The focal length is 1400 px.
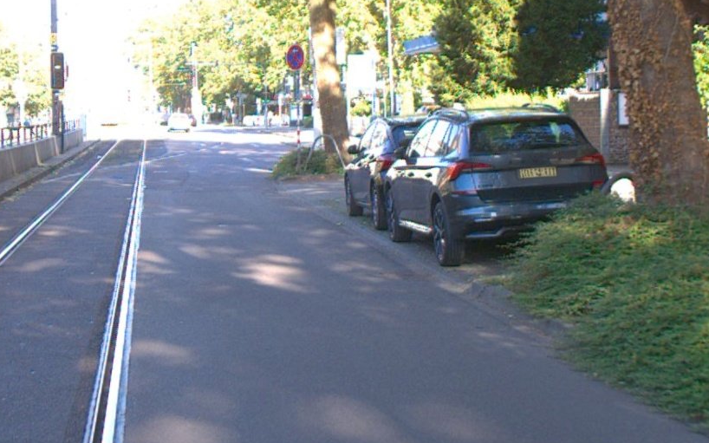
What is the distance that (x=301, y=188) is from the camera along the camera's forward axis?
90.5 feet

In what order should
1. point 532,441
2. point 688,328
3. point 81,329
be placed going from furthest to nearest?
1. point 81,329
2. point 688,328
3. point 532,441

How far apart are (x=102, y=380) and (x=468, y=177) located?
274 inches

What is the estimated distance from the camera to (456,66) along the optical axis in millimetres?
46108

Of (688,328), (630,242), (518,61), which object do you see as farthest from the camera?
(518,61)

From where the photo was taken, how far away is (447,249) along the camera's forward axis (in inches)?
577

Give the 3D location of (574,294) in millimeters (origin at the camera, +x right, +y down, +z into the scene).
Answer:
(1564, 488, 10414)

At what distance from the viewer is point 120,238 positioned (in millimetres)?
16611

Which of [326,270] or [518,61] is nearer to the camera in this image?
[326,270]

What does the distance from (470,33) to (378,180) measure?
27305 mm

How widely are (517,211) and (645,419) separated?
7.10 meters

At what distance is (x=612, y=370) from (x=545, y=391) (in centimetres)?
85

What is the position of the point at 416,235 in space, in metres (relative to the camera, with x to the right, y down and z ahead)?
(0.74, 0.15, 17.09)

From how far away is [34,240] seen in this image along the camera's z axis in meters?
16.5

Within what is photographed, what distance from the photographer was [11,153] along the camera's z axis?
32111 mm

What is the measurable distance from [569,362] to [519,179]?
564cm

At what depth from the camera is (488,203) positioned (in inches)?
550

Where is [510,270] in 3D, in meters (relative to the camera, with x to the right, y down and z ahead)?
(1.34, 0.39, 12.41)

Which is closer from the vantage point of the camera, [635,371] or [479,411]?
[479,411]

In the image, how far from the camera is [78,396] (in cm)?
744

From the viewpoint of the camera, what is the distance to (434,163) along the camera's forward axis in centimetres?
1502

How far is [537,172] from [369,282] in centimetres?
246

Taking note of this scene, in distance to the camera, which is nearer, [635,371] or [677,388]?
[677,388]
